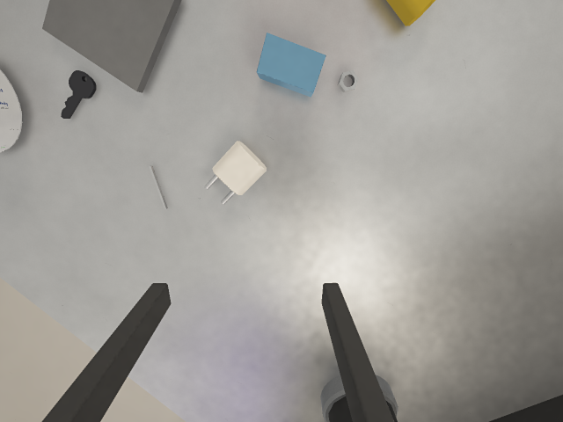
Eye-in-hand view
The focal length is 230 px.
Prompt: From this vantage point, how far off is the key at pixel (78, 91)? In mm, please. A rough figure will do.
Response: 187 millimetres

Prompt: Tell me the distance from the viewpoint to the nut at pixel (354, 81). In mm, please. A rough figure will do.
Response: 177 millimetres

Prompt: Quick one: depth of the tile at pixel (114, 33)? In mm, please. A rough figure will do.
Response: 169 millimetres

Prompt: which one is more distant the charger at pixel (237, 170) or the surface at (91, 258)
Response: the surface at (91, 258)

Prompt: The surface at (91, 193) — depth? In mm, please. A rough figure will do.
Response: 217 millimetres

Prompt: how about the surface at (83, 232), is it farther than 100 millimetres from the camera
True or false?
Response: true

